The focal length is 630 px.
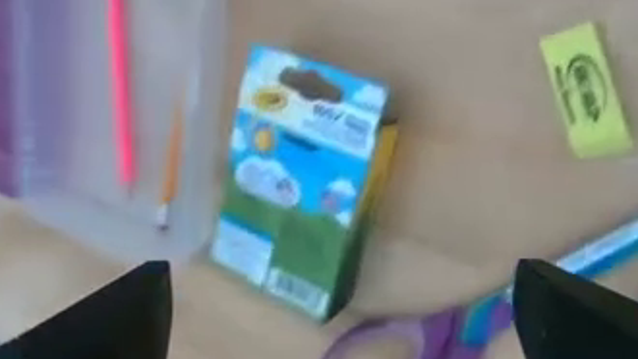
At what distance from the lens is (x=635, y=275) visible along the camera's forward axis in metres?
0.244

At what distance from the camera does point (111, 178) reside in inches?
15.09

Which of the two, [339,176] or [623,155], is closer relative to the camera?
[623,155]

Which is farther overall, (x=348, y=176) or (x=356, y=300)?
(x=356, y=300)

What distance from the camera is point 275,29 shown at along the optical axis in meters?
0.304

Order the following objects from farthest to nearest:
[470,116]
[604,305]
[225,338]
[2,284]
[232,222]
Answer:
1. [2,284]
2. [225,338]
3. [232,222]
4. [470,116]
5. [604,305]

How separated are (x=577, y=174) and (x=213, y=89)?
0.591 ft

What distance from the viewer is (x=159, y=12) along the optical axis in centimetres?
33.7

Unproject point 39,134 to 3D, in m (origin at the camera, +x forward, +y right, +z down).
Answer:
(0.375, -0.172, -0.028)

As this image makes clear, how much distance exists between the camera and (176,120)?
34.7 centimetres

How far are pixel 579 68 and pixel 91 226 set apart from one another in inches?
11.32

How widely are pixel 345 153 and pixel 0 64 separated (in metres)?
0.281

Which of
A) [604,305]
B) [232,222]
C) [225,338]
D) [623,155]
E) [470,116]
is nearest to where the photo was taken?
[604,305]

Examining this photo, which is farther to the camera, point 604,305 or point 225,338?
point 225,338

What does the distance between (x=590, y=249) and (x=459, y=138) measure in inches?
2.64

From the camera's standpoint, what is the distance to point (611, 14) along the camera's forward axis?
23.0 centimetres

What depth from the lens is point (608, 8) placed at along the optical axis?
230 millimetres

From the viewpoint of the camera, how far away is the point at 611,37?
0.231 m

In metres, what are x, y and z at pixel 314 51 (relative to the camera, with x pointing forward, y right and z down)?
(0.295, -0.003, -0.060)

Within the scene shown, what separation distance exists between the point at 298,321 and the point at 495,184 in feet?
0.436

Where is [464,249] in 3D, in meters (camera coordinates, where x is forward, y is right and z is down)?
(0.279, 0.063, 0.031)

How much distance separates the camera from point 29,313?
0.477m

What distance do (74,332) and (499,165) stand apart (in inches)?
8.50
